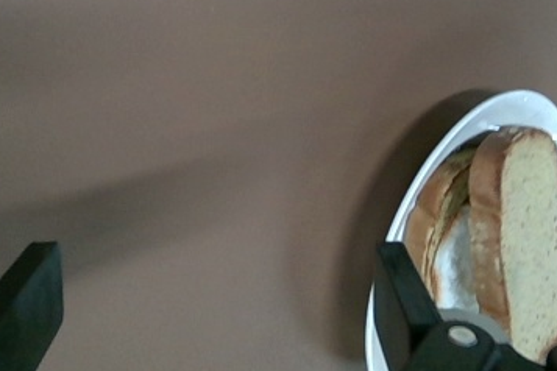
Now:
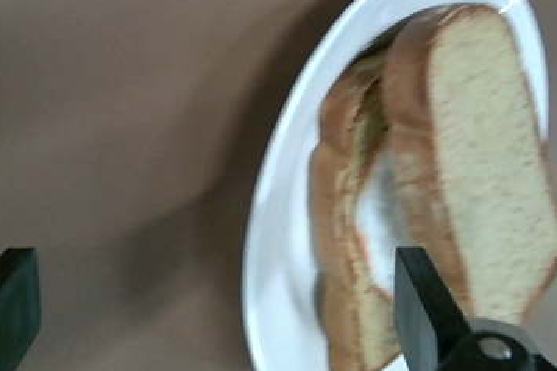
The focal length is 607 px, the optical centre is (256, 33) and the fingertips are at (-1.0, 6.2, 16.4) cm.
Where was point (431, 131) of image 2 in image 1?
[499, 211]
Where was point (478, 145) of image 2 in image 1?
[525, 227]
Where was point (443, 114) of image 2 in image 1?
[507, 201]
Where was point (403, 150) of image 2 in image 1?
[478, 220]
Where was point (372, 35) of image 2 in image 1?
[464, 139]
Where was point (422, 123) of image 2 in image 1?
[493, 204]
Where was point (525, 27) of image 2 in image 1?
out of view
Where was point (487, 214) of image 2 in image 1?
[526, 275]
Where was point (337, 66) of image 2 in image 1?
[442, 157]
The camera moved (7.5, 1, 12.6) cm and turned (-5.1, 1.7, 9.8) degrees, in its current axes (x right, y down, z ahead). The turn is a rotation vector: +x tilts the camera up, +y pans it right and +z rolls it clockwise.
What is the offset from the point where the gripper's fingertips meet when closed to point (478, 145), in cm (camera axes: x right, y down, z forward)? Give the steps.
Same point in image 1: (525, 227)
Lens distortion: too large to triangulate
Estimated depth ~ 24.4 cm
Right of the camera = (x - centre x) * depth / focal length = (478 - 256) * 24.4 / 607 = 8.9 cm
Down from the camera = (y - centre y) * depth / focal length = (145 - 33) * 24.4 / 607 = 4.5 cm
Offset = (right, down, depth) - fingertips = (8.9, 4.5, 24.4) - (-1.0, 6.2, 16.4) = (9.9, -1.7, 8.0) cm
Would the fingertips close on that exact spot? no
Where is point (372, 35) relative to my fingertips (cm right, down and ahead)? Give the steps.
Same point in image 1: (464, 139)
Lens distortion: small
Without the rotation = (464, 139) rotated by (5.1, -1.7, -9.8) degrees = (453, 49)
Disparity in x = 453 - 372 = 81 px
Pixels from centre = 453 - 256 = 197 px
Depth = (focal length * move right - pixels from centre * move ahead) / disparity = (607 * 7.5 - 197 * 12.6) / 81 = (4552.5 - 2482.2) / 81 = 2070.3 / 81 = 25.6 cm
Right of the camera = (x - centre x) * depth / focal length = (372 - 256) * 25.6 / 607 = 4.9 cm
Down from the camera = (y - centre y) * depth / focal length = (35 - 33) * 25.6 / 607 = 0.1 cm
Offset = (right, down, depth) - fingertips = (4.9, 0.1, 25.6) - (-1.0, 6.2, 16.4) = (5.9, -6.1, 9.2) cm
Would the fingertips close on that exact spot? no
